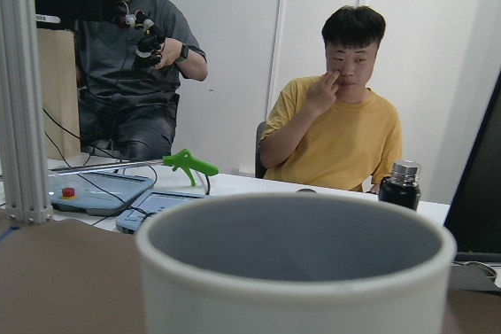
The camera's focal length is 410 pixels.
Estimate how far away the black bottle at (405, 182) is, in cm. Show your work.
True size ≈ 5.9 cm
Opposite edges: (385, 177), (418, 186)
Size in pixels = √((418 - 385)² + (186 - 177)²) = 34 px
Depth = focal length · true size / size in pixels = 410 · 5.9 / 34 = 71.1 cm
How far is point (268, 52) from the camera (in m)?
2.323
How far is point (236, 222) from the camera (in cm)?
12.3
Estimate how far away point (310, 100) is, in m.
1.469
